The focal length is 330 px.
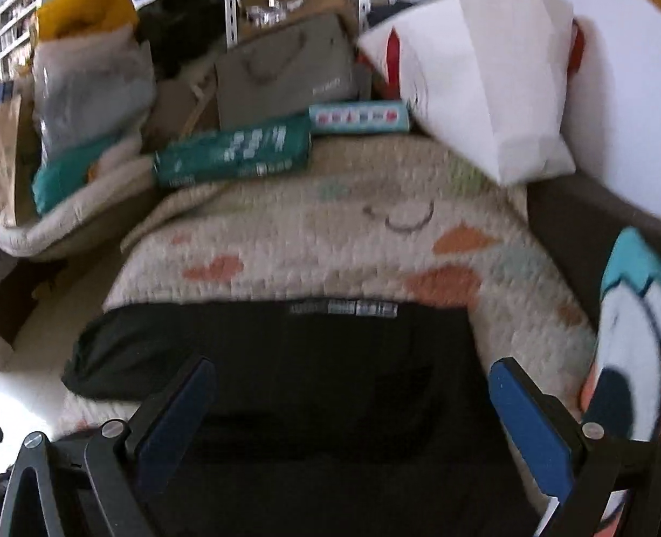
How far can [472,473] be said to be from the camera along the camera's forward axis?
0.726ft

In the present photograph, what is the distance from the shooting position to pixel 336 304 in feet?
1.269

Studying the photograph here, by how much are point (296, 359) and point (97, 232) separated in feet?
1.826

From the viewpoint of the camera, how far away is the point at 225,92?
783 millimetres

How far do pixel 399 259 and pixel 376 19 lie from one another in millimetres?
494

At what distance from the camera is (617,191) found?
0.419 m

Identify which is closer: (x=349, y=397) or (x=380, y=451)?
(x=380, y=451)

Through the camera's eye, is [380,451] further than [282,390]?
No

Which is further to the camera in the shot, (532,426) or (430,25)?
(430,25)

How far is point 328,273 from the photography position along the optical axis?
423 millimetres

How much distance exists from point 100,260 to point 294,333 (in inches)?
47.78

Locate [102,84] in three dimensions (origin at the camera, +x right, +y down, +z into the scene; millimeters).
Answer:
(-621, -482, 628)

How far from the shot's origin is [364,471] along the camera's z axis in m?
0.239

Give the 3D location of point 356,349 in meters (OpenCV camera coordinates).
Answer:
(0.026, 0.083, 0.330)

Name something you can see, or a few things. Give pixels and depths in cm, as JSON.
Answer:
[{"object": "grey bag", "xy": [287, 68], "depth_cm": 71.3}, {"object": "green packet", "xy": [238, 152], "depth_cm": 59.1}, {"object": "pale label strip", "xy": [343, 308], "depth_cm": 38.2}, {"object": "white paper bag", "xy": [491, 78], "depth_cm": 41.3}, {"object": "blanket", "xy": [330, 225], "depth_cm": 53.1}, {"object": "pants", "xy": [314, 375], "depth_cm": 30.9}]

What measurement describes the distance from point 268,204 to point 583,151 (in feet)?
2.122

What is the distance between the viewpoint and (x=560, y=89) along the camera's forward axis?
1.263ft

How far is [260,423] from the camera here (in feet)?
0.887
